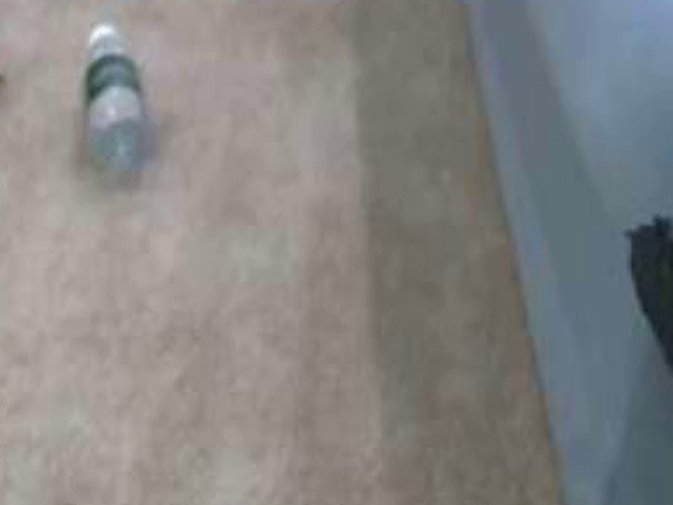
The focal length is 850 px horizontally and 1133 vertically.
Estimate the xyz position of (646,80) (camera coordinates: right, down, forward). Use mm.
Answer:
(134, -57, 396)

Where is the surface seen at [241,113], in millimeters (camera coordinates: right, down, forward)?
(-98, -105, 850)

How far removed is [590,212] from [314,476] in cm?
21.7

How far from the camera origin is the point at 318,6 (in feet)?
3.285

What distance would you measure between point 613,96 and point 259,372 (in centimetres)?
30.8

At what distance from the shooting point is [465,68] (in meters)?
0.928

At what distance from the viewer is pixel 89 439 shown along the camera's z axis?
1.898 ft

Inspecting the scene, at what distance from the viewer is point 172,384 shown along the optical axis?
24.32 inches

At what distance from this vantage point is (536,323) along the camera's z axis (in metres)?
0.658

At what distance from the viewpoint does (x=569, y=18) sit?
482 millimetres

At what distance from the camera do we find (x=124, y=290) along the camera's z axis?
0.674 m

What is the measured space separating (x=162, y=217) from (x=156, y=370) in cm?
14.7

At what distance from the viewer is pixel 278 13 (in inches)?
38.76

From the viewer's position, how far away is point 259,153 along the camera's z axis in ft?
2.654

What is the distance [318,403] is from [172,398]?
0.348 feet

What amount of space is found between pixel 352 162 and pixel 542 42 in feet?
0.950

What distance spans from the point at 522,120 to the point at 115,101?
345 millimetres

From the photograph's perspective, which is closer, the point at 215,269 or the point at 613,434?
the point at 613,434

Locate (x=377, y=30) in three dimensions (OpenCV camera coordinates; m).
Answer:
(0.042, -0.189, 0.972)
